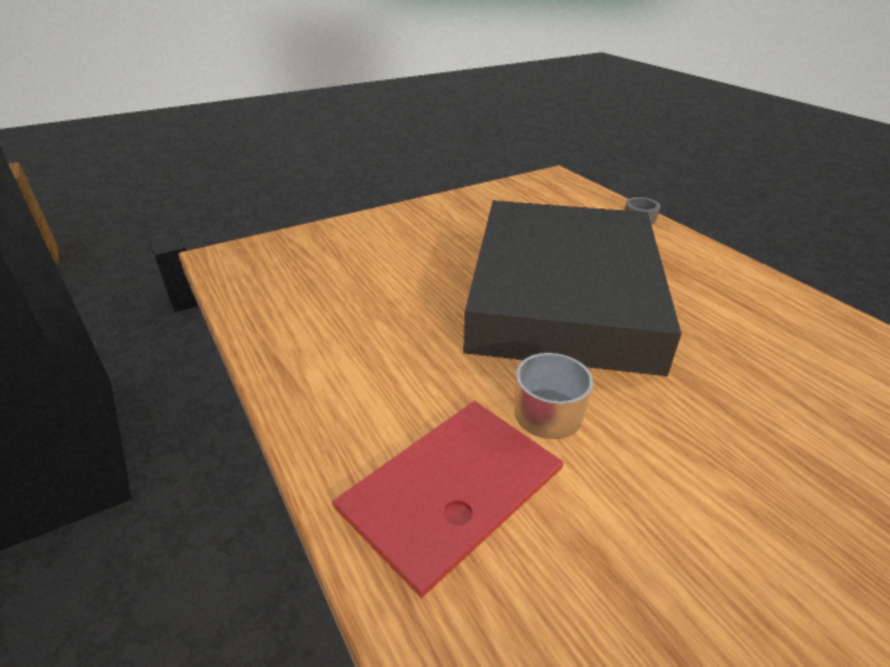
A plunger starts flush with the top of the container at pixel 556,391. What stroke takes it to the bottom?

approx. 3.9cm

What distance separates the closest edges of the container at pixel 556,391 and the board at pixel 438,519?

approx. 0.9cm

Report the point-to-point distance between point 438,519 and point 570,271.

approx. 29.8cm

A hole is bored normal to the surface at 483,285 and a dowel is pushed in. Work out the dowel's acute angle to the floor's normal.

approx. 0°

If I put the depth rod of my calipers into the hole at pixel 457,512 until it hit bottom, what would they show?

approx. 0.5cm

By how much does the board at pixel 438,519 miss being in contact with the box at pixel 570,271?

approx. 7.0cm

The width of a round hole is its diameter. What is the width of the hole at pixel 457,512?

approx. 2.1cm

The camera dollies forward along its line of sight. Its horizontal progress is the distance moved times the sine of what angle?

approx. 53°

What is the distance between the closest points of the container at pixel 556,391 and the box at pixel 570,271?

approx. 3.7cm

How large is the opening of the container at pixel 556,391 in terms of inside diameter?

approx. 5.7cm

